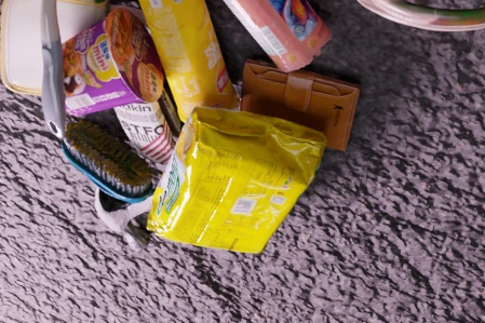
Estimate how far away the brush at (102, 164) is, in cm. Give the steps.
Edge pixels: (64, 128), (152, 190)
Real size parallel to the image plane ~ 13.7 cm
Apparent size = sqrt((152 - 64)**2 + (190 - 128)**2) = 108 px
Focal length ~ 990 px
Distance from the camera = focal length * real size / apparent size = 990 * 13.7 / 108 = 125.6 cm
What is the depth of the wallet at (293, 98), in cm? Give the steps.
Edge pixels: (241, 87), (353, 121)
Real size parallel to the image plane ~ 13.3 cm
Apparent size = sqrt((353 - 241)**2 + (121 - 87)**2) = 117 px
Distance from the camera = focal length * real size / apparent size = 990 * 13.3 / 117 = 112.5 cm
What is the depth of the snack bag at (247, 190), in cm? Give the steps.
Edge pixels: (256, 113), (211, 248)
Real size parallel to the image plane ~ 16.6 cm
Apparent size = sqrt((256 - 211)**2 + (248 - 113)**2) = 142 px
Distance from the camera = focal length * real size / apparent size = 990 * 16.6 / 142 = 115.7 cm
